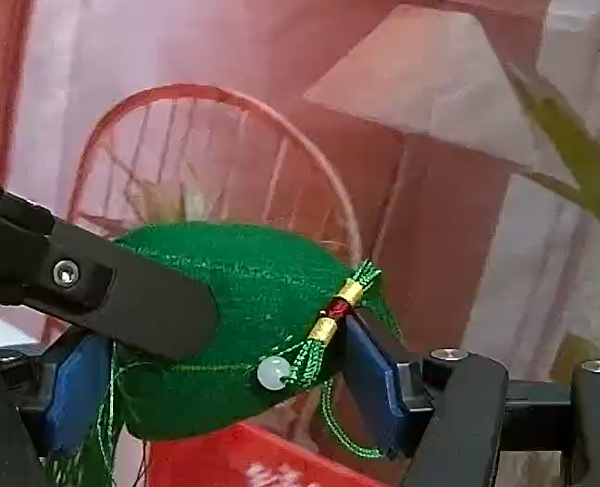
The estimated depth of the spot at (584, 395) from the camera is 8.5 cm.
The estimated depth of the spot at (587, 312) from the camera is 61.2 cm.
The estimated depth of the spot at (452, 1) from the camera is 62.9 cm.
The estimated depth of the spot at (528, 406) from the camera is 9.0 cm.
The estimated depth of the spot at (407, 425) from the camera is 9.8 cm.
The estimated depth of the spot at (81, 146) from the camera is 87.1 cm.
